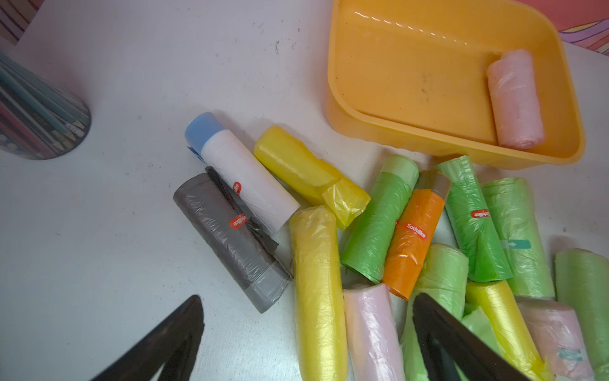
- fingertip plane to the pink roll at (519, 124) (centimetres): 25.6
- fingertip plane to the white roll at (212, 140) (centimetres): 16.6
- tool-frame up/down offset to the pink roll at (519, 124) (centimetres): up by 2.3
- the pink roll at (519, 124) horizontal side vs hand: right
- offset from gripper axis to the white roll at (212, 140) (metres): left by 0.101, up by 0.026
